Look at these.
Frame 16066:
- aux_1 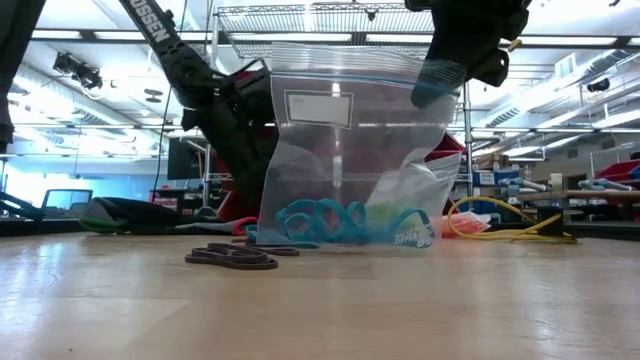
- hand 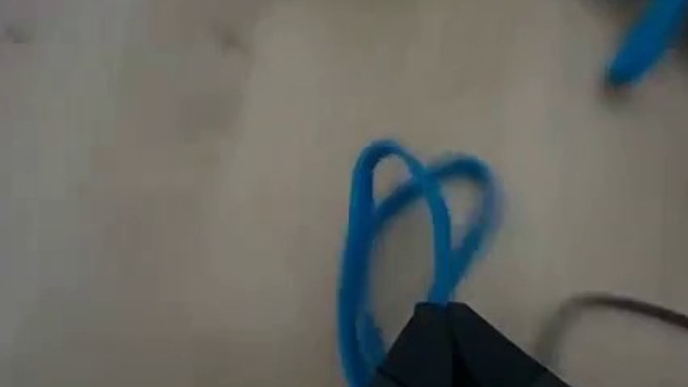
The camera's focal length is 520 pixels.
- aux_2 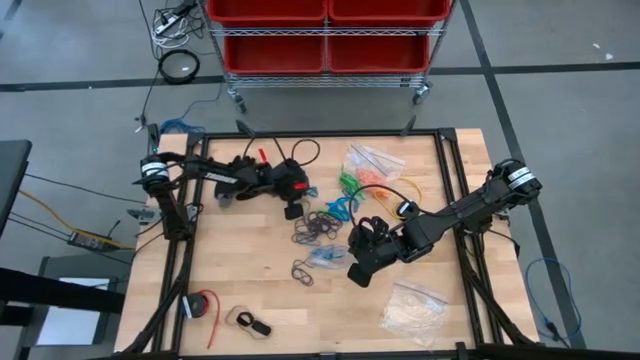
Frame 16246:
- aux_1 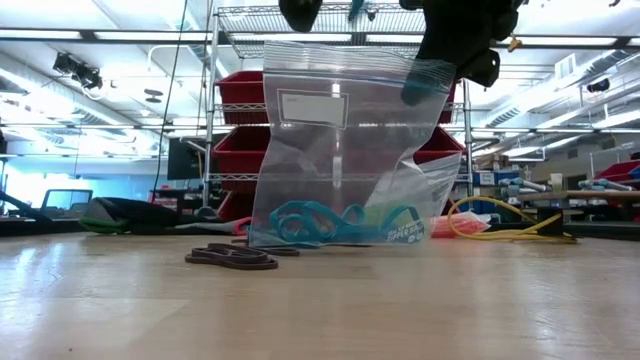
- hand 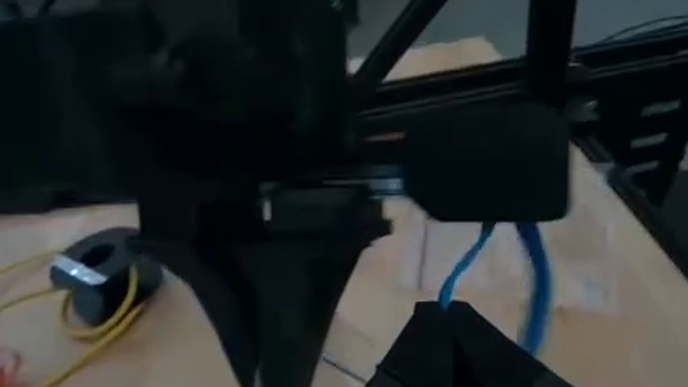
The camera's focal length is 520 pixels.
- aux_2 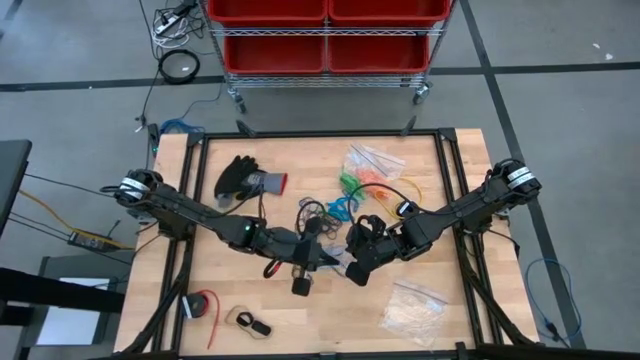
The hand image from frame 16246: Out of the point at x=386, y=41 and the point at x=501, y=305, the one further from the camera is the point at x=386, y=41.
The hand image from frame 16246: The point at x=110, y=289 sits 39.4 cm from the camera.
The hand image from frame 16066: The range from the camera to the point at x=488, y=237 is 12.0 cm.
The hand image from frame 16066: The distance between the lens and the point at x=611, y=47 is 13.0 cm.
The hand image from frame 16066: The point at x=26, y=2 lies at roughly 18.0 cm from the camera.
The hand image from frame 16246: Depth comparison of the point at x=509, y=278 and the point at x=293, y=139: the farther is the point at x=509, y=278.
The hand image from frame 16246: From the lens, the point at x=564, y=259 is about 37.2 cm away.
